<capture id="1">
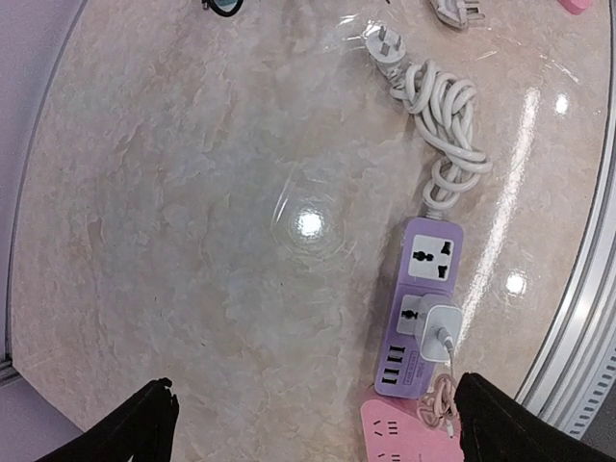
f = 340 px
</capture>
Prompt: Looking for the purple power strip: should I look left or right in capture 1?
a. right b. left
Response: a

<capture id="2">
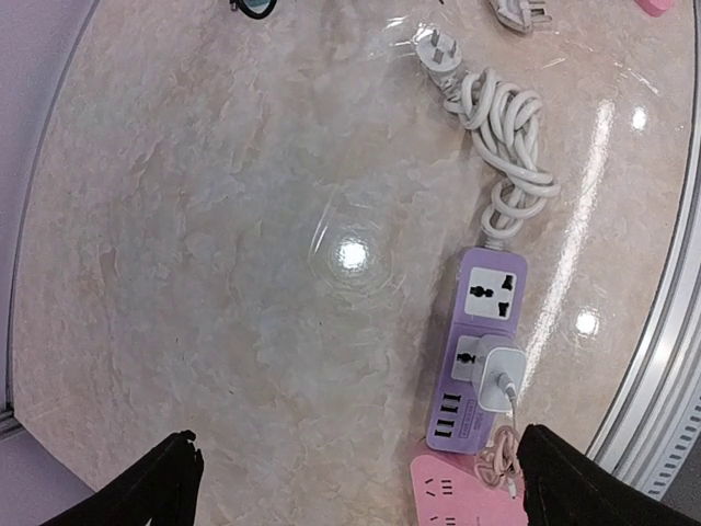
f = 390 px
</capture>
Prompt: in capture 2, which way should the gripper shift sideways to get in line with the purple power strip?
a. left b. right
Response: b

